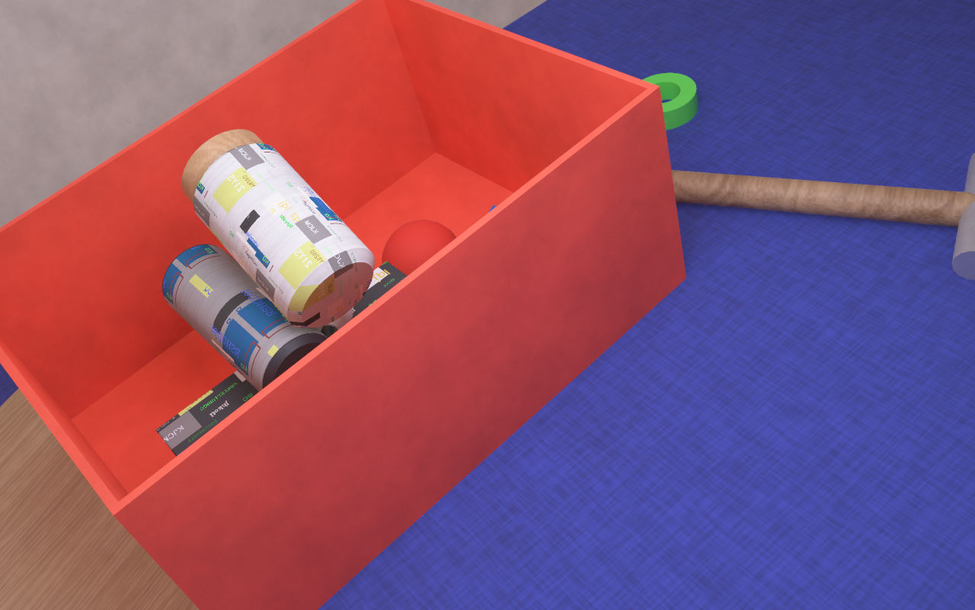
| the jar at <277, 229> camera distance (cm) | 59 |
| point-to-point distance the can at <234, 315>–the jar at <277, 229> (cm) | 7 |
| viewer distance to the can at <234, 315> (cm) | 63 |
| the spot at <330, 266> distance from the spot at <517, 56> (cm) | 24 |
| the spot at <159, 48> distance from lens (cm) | 121 |
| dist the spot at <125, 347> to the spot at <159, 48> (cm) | 55 |
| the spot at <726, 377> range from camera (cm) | 67 |
